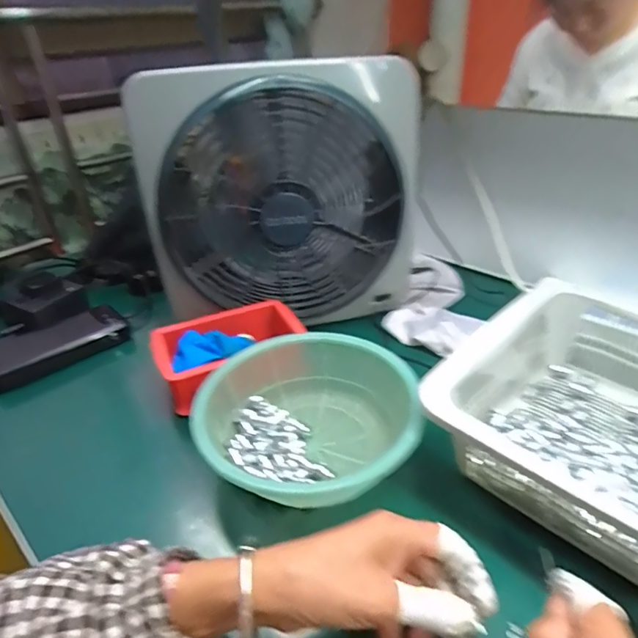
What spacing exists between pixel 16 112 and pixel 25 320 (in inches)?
57.03

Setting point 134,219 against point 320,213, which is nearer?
point 320,213

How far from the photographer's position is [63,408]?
0.595 m

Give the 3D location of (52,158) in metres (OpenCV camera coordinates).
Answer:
(-0.963, -0.579, 1.724)

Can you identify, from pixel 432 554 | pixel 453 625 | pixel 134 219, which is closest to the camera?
pixel 453 625

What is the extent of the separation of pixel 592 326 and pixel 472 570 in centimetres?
31.4

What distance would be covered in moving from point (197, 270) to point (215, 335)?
12.4 cm

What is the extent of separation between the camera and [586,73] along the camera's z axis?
42.64 inches

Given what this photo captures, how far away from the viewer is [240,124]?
0.491 metres

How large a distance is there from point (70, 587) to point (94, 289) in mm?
563

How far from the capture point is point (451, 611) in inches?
9.93

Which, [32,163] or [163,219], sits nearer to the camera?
[163,219]

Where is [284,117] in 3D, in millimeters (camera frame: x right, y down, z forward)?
(-36, -210, 497)

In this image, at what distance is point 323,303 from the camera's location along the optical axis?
2.100 ft

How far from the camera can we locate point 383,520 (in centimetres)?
27.5

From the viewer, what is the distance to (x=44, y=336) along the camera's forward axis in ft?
1.917

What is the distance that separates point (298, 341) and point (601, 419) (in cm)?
29.0

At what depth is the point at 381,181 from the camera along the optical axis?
540mm

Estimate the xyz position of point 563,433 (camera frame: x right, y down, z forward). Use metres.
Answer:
(0.212, 0.100, 0.414)

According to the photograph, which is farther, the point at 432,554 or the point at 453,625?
the point at 432,554

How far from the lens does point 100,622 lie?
256mm

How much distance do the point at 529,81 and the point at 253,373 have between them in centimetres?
116.8

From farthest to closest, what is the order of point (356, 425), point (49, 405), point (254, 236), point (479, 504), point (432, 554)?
1. point (49, 405)
2. point (254, 236)
3. point (356, 425)
4. point (479, 504)
5. point (432, 554)
